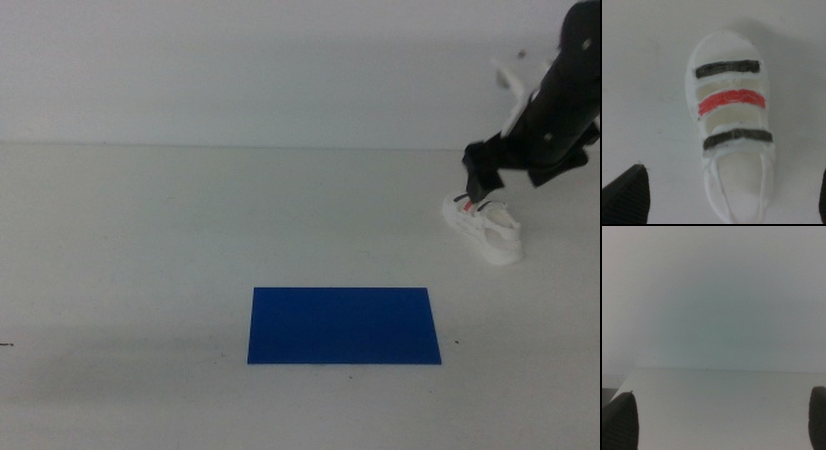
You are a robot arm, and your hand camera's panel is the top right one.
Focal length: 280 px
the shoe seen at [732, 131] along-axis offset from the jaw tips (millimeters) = 59
